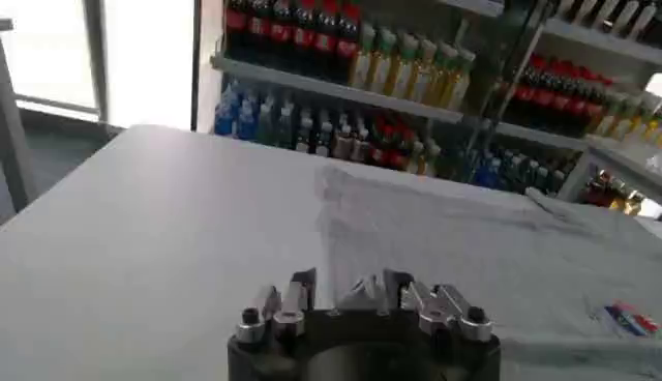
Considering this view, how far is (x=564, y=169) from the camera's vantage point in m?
1.439

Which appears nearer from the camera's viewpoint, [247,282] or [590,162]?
[247,282]

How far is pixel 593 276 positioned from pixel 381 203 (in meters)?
0.255

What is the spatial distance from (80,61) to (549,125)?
2.134 m

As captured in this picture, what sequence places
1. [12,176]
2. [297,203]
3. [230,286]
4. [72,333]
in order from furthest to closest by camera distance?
[12,176] → [297,203] → [230,286] → [72,333]

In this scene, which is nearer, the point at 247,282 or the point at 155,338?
the point at 155,338

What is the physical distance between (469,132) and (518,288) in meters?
0.991

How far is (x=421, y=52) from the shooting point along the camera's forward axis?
3.791 ft

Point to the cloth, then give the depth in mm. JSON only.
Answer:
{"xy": [465, 238], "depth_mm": 394}

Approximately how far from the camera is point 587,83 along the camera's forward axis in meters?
1.235

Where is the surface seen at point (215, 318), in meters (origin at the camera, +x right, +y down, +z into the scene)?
(-0.079, 0.084, 0.232)

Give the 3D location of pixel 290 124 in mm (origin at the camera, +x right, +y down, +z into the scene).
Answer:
(-148, -248, 1208)

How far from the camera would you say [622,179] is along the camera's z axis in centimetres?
104.0

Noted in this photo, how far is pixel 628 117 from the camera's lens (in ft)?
4.290

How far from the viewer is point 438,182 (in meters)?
0.510

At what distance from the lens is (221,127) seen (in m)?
1.207

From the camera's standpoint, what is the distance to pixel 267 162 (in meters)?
0.438

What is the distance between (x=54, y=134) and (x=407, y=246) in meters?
2.142
